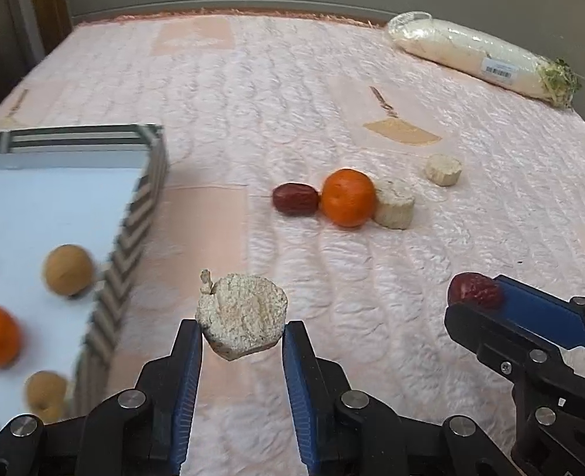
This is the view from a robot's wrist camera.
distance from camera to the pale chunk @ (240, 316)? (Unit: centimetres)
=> 11.7
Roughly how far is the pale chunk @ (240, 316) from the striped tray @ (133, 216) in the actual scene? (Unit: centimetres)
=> 8.8
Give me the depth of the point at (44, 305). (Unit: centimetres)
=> 15.7
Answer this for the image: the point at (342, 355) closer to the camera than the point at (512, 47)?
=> Yes.
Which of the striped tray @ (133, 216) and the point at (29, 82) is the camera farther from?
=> point at (29, 82)
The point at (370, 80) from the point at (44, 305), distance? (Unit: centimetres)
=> 37.0
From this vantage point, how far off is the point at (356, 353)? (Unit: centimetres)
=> 16.9
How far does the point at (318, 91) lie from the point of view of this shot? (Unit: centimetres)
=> 33.5
